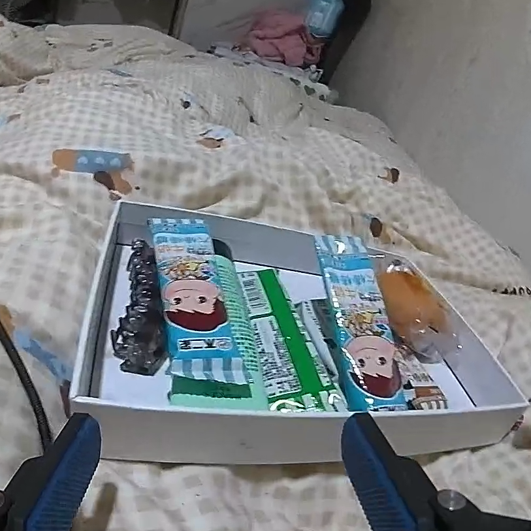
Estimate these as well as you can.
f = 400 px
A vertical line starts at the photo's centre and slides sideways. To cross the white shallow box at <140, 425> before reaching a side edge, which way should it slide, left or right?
left
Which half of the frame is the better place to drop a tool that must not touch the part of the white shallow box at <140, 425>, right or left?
right
